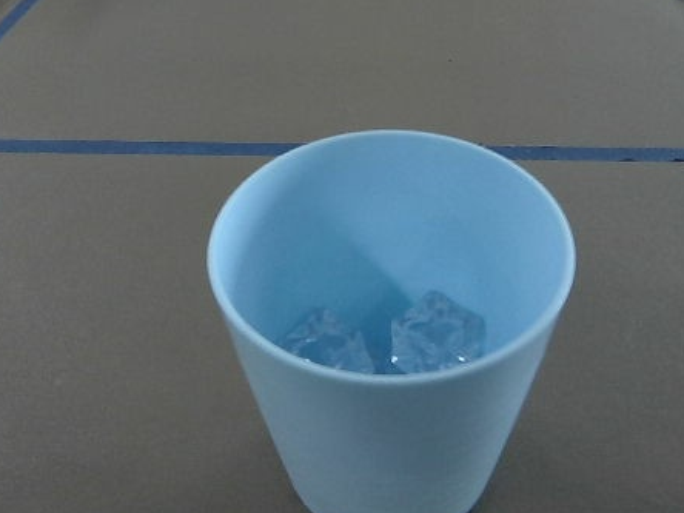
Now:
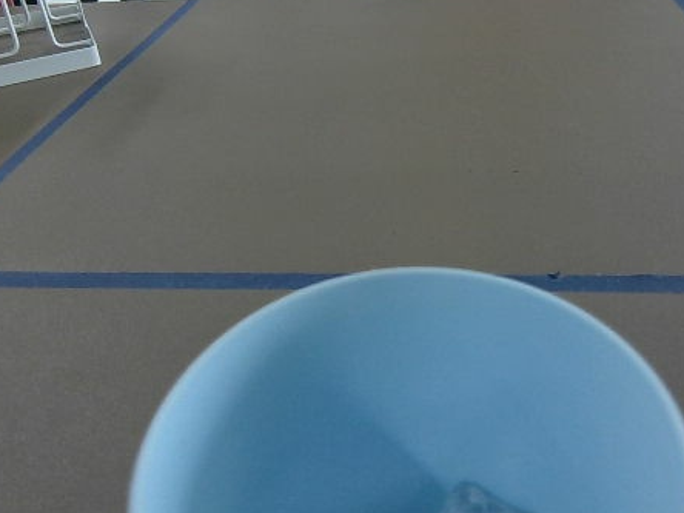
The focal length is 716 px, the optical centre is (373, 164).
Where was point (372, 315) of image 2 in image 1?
[343, 154]
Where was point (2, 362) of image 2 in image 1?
[15, 212]
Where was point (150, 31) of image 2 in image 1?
out of view
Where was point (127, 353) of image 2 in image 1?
[123, 205]
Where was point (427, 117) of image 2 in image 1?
[374, 11]
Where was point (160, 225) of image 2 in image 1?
[138, 101]
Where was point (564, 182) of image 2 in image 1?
[491, 71]
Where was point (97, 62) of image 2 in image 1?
out of view
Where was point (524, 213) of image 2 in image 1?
[456, 96]
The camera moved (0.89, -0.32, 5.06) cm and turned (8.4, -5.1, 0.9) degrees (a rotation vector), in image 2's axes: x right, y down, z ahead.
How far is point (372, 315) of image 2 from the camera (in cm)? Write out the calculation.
Same point in image 1: (343, 154)
Lens distortion: small
Corrected for the turn = (343, 154) rotated by (-8.4, 5.1, -0.9) degrees = (408, 260)
Shift in y = 260 - 315 = -55 px
Pixels from centre = 260 - 164 = 96 px
Depth = (focal length * move down - pixels from centre * move ahead) / shift = (716 * (-0.32) - 96 * 5.06) / (-55) = (-229.12 - 485.76) / (-55) = -714.88 / (-55) = 13.0 cm
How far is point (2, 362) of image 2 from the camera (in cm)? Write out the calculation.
Same point in image 1: (15, 212)
Lens distortion: small
Corrected for the turn = (15, 212) rotated by (-8.4, 5.1, -0.9) degrees = (87, 320)
Shift in x = 87 - 2 = 85 px
Pixels from centre = 87 - 373 = -286 px
Depth = (focal length * move right - pixels from centre * move ahead) / shift = (716 * 0.89 - (-286) * 5.06) / 85 = (637.24 - (-1447.16)) / 85 = 2084.4 / 85 = 24.5 cm
